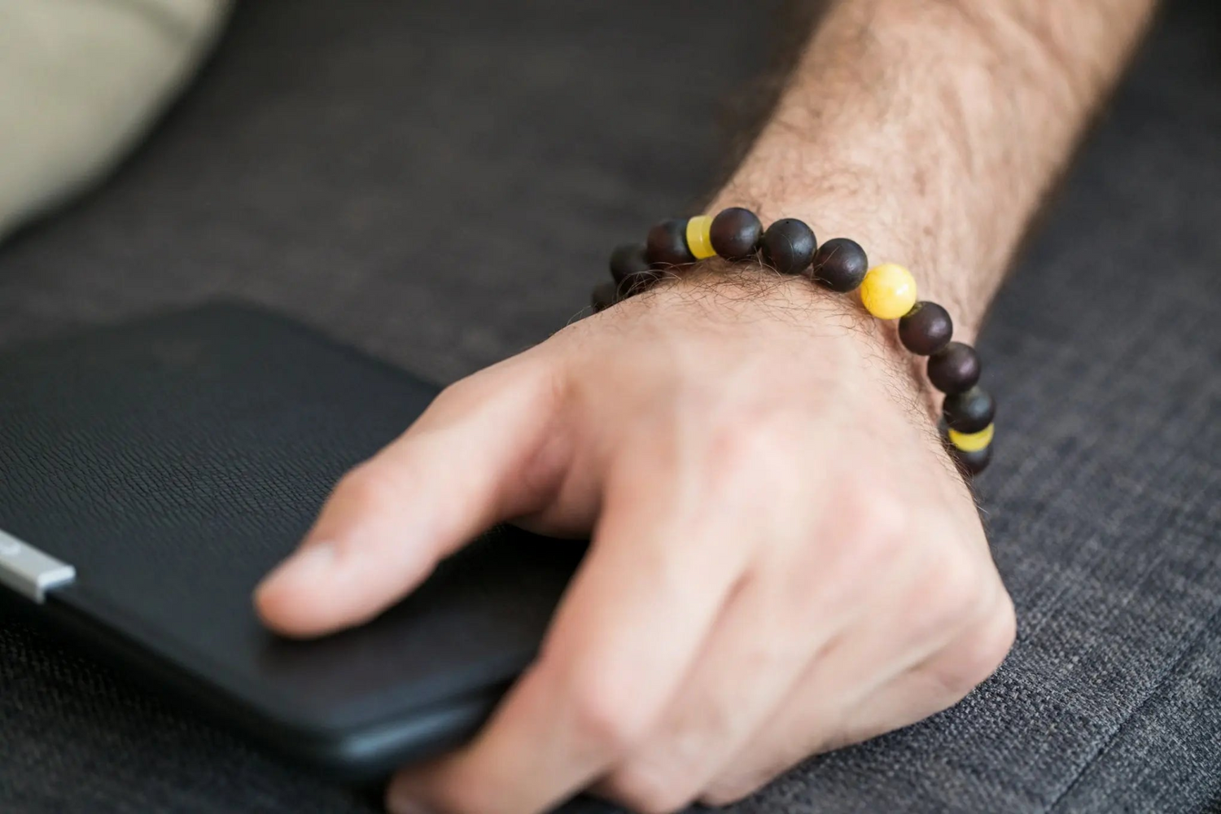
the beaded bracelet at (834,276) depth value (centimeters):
35.0
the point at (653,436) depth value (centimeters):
29.2
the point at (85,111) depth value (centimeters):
46.4
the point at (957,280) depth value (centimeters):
40.8
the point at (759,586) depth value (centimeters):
28.4
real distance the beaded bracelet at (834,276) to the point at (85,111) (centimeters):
21.0
